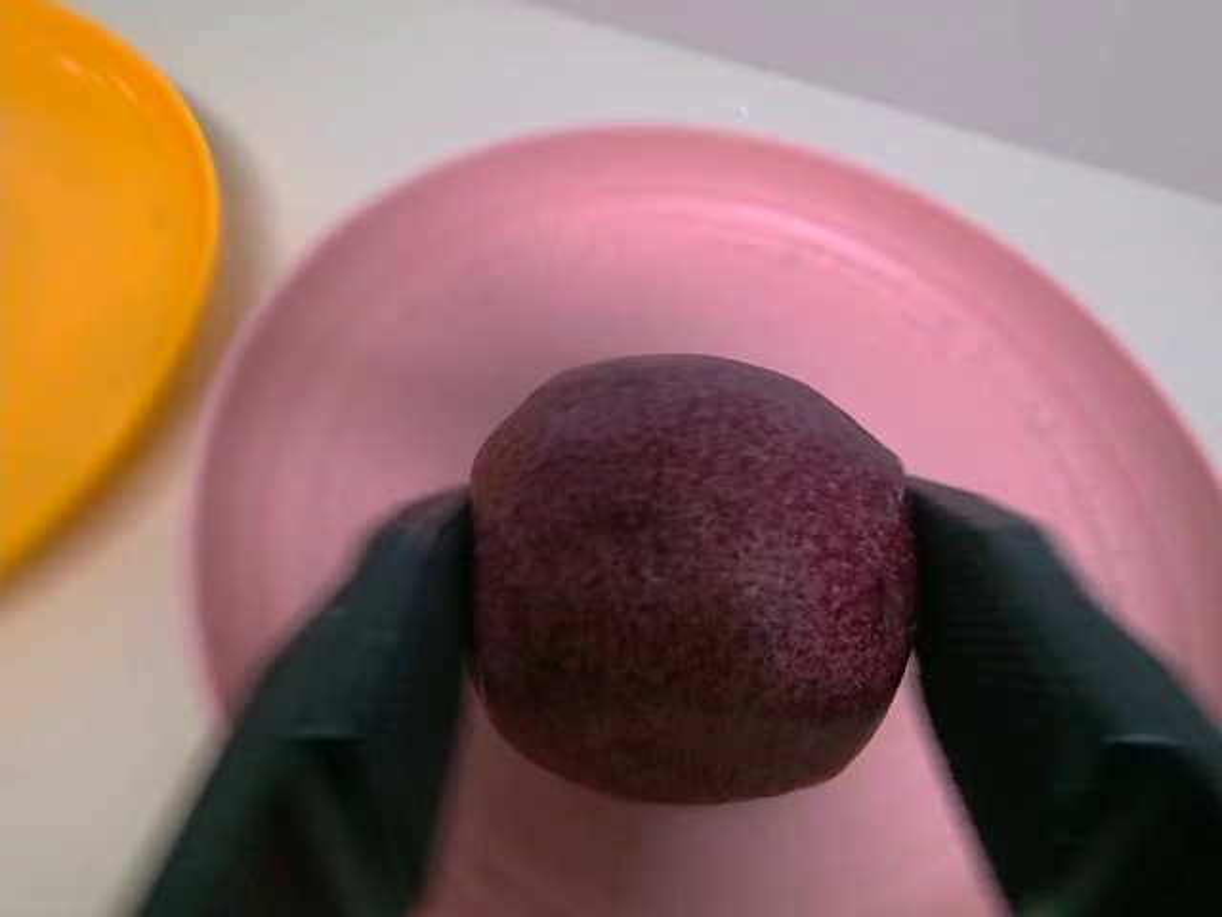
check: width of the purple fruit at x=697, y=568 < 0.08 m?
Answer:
yes
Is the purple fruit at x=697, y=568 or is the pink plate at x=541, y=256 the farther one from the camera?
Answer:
the pink plate
